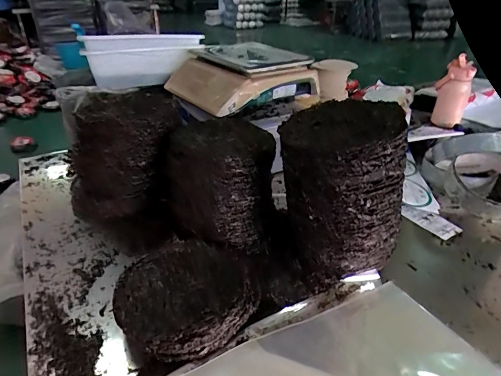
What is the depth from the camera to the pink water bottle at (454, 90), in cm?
128.5
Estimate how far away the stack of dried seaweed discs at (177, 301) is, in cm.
57.6
